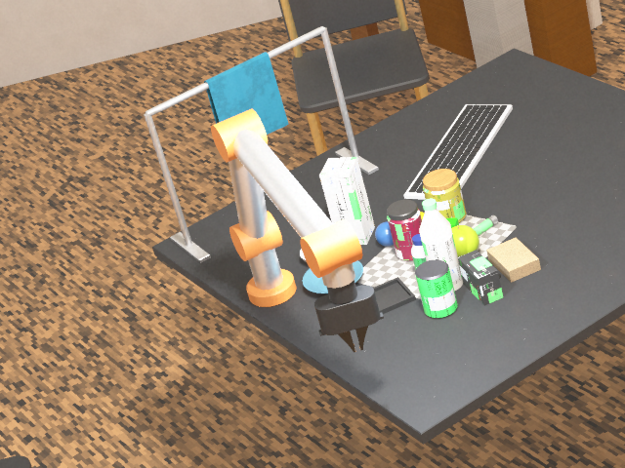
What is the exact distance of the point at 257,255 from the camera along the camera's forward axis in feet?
12.56

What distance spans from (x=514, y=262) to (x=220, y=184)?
263.1cm

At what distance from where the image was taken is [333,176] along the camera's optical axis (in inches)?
154.38

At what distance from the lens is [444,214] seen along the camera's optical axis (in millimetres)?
3964

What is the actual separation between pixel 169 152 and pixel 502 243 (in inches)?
114.92

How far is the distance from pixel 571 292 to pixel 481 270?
19.8 centimetres

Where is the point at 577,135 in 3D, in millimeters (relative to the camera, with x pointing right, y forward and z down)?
(655, 4208, -245)

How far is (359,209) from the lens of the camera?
396.7 centimetres

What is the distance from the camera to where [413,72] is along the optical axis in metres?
5.62

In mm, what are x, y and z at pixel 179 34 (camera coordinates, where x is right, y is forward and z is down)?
(-578, 7379, -866)

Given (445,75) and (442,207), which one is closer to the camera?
(442,207)

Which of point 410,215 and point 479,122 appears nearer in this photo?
point 410,215

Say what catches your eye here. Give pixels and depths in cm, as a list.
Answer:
- bottle (439, 240): 369.0 cm
- can (436, 289): 364.2 cm

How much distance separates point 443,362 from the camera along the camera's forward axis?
3.55 metres

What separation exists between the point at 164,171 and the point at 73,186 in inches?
98.99

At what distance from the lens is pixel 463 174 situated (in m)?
4.15

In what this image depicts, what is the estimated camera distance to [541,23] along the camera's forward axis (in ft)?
19.99

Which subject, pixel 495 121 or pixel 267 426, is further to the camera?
pixel 267 426
